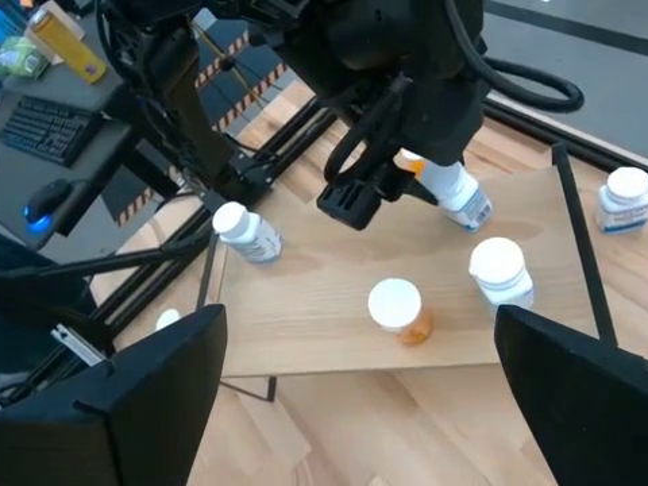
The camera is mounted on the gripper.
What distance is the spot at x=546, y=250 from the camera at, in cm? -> 41 centimeters, roughly.
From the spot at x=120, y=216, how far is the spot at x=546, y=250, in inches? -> Looks like 95 inches.
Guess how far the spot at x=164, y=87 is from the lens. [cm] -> Its depth is about 44 centimeters.
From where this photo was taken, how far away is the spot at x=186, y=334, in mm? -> Its depth is about 86 millimeters.
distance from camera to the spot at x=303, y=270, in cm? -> Roughly 51 centimeters.
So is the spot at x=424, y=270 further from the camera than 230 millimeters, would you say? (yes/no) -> yes
